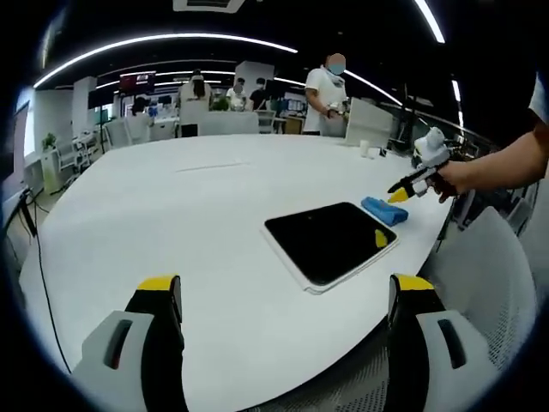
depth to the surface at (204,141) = 0.97 m
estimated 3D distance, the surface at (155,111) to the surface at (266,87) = 3.16 m
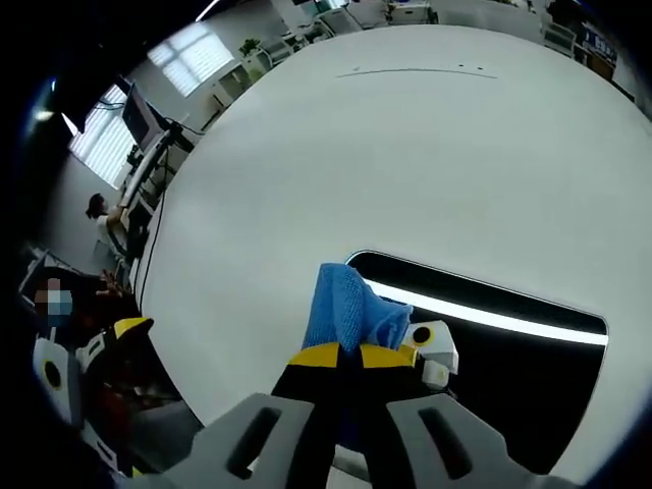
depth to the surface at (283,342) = 0.16 m
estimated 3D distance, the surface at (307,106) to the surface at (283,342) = 0.36 m
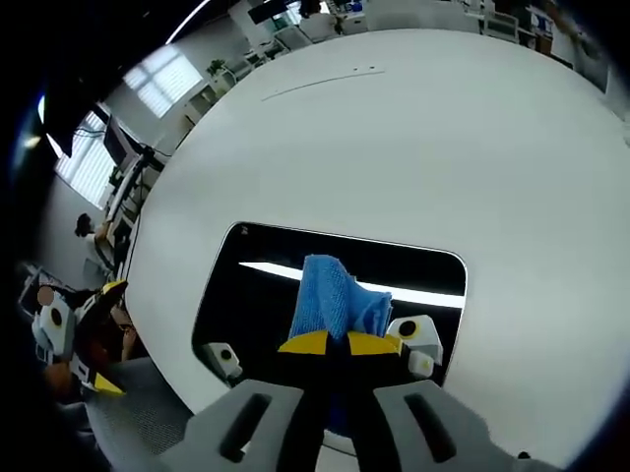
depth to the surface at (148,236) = 0.35 m
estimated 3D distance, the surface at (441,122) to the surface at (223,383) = 0.36 m
